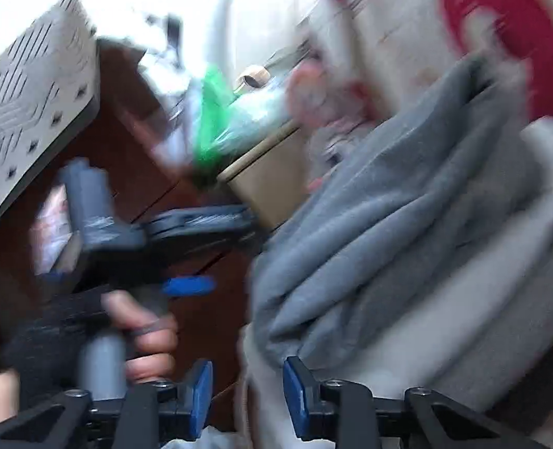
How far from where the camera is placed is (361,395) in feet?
0.299

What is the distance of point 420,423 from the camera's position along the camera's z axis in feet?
0.244

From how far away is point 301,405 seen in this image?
98mm

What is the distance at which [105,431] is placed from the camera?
0.261 ft

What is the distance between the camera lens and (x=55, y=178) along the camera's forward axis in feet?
1.874

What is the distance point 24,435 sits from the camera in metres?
0.065

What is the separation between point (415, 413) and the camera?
79 millimetres

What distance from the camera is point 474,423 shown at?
7.3cm
